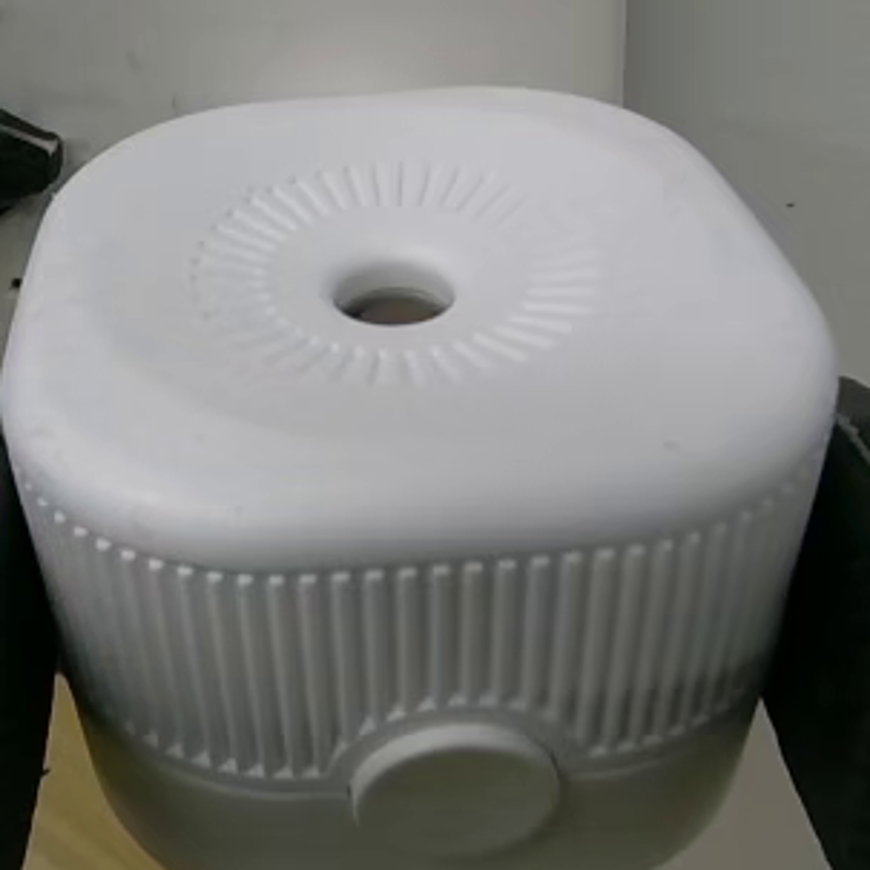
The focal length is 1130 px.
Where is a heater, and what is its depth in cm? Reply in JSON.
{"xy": [409, 449], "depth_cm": 6.5}
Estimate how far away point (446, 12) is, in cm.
11.4
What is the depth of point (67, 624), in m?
0.076
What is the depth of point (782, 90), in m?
0.149
